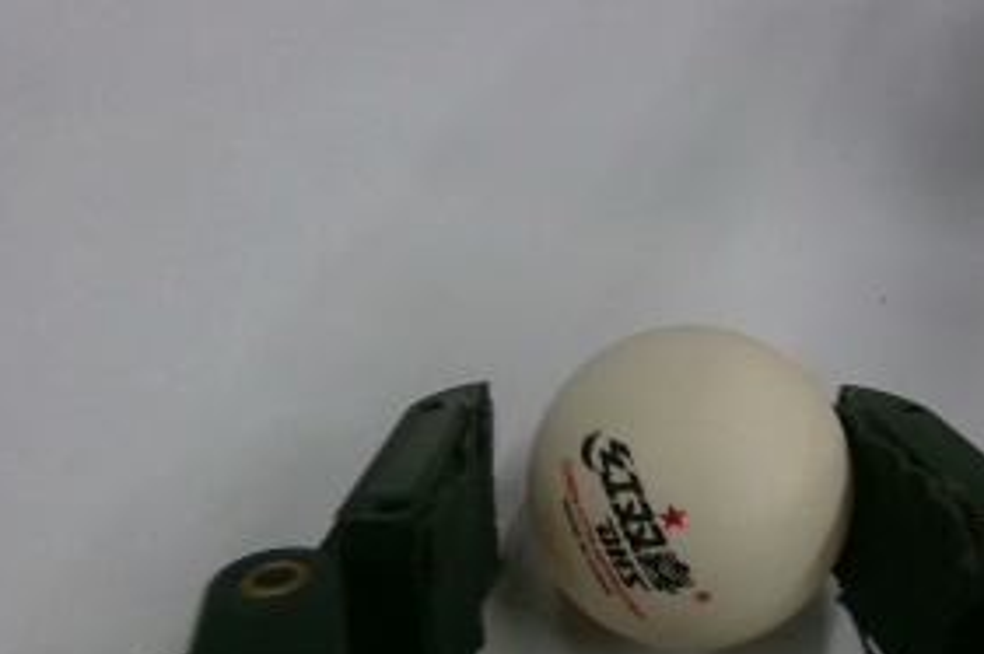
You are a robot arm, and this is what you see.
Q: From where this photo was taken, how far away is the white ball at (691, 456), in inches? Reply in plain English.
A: The white ball at (691, 456) has a depth from the camera of 2.7 inches.
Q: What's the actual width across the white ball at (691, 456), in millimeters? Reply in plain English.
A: For the white ball at (691, 456), the width is 32 millimeters.
